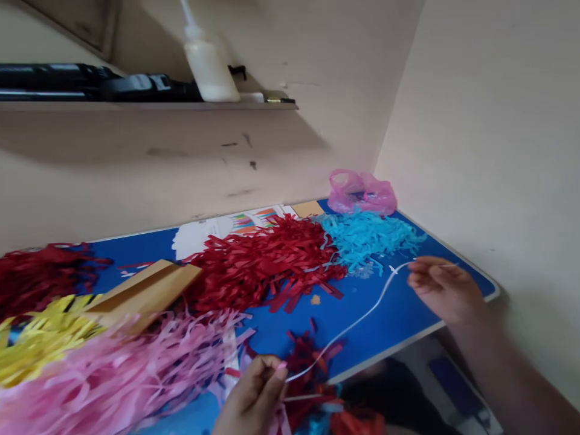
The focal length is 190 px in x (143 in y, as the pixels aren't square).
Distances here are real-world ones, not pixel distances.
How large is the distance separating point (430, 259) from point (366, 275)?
0.797 feet

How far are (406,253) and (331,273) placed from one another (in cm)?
22.2

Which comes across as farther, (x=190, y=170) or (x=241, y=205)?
(x=241, y=205)

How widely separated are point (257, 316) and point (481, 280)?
53.6 centimetres

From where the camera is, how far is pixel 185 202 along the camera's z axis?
2.091 feet

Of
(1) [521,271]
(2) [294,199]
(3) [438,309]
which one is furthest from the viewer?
(2) [294,199]

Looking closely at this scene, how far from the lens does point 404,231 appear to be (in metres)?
0.476

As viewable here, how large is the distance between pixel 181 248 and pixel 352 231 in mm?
469

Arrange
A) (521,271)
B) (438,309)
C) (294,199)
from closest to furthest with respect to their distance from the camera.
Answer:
(438,309), (521,271), (294,199)

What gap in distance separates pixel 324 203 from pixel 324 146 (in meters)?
0.248

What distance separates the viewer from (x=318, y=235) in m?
0.551

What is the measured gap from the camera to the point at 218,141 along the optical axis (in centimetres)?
50.3

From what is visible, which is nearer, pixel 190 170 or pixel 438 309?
pixel 438 309

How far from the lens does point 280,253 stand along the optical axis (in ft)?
1.614

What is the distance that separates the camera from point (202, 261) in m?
0.529

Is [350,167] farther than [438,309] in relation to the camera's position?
Yes

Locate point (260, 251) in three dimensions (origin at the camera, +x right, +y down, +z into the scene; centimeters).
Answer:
(-6.9, 11.3, 50.1)

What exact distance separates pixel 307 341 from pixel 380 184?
57.3 cm

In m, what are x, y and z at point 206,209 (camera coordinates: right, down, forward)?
(-0.254, -0.033, 0.678)

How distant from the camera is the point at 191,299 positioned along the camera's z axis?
0.464 m

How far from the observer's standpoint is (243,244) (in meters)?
0.520

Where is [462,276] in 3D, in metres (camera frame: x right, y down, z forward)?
(0.230, 0.106, 0.214)

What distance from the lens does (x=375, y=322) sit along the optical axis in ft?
1.226
